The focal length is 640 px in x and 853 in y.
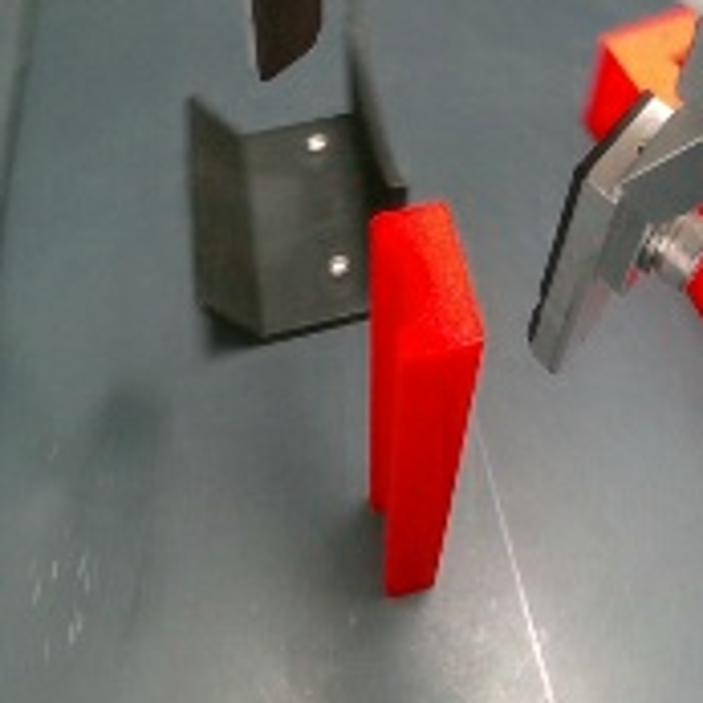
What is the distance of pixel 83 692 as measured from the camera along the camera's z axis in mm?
279

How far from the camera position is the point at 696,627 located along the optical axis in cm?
28.2

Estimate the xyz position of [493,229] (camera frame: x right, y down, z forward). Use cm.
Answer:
(8.6, -5.5, 37.8)

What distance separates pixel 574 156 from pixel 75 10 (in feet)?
1.236

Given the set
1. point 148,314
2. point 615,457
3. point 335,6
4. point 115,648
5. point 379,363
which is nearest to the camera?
point 379,363

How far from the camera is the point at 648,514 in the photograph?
0.304 meters

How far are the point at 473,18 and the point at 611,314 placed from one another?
212mm

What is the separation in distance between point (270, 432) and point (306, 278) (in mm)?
71

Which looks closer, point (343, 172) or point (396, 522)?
point (396, 522)

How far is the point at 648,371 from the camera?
0.335 meters

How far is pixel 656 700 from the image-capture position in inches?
10.65

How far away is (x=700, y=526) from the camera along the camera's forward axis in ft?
0.986

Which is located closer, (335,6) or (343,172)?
(343,172)

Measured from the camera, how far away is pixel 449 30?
45.6cm

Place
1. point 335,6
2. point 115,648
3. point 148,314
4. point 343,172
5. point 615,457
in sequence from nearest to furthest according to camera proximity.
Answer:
point 115,648, point 615,457, point 148,314, point 343,172, point 335,6

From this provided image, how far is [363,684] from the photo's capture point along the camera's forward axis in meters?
0.277

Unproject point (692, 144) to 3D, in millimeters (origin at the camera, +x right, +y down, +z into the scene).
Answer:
(49, -22, 89)

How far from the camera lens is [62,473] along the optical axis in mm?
320

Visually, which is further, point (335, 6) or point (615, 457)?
point (335, 6)

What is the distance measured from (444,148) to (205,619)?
0.255m

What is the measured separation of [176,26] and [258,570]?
31.9cm

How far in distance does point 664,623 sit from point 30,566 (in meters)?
0.288

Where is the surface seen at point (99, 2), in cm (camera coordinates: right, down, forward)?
(-19.4, -20.2, 47.9)
